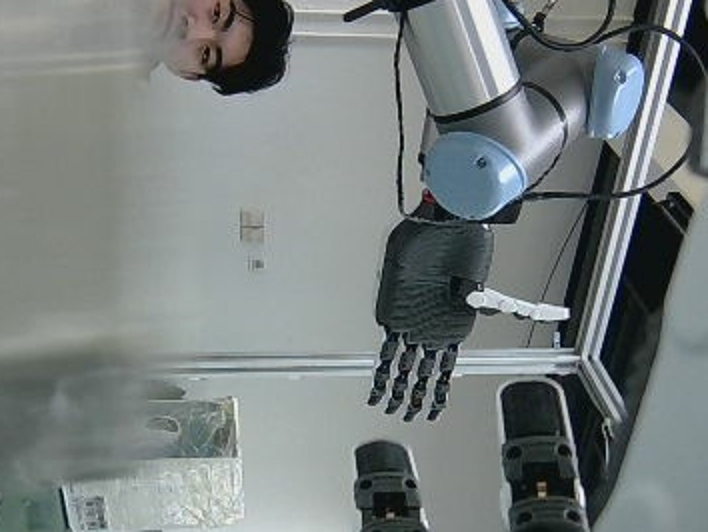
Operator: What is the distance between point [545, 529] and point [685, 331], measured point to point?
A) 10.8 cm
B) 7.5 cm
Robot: A
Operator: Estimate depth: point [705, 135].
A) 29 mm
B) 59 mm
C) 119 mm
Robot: C
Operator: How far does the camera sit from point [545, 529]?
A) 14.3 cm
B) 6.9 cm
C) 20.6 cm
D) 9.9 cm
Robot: C
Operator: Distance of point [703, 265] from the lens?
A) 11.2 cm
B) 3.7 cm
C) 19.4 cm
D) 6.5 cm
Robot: A
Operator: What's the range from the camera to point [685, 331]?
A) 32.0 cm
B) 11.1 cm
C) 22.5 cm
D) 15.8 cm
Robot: B
